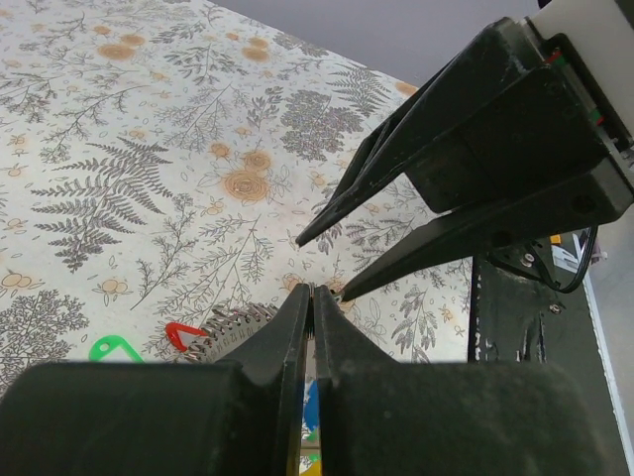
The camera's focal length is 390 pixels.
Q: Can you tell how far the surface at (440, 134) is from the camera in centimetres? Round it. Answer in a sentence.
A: It's roughly 15 cm from the lens.
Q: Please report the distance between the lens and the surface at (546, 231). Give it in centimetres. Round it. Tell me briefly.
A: 15 cm from the camera.
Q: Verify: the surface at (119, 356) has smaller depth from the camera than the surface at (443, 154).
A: No.
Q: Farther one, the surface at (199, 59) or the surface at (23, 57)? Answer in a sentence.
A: The surface at (199, 59) is more distant.
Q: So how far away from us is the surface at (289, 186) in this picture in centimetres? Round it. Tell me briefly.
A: Estimated at 38 cm.
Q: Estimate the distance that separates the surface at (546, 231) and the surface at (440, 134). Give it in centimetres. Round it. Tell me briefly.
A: Approximately 6 cm.
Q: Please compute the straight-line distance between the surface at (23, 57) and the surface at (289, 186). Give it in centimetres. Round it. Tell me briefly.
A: Around 32 cm, point to point.
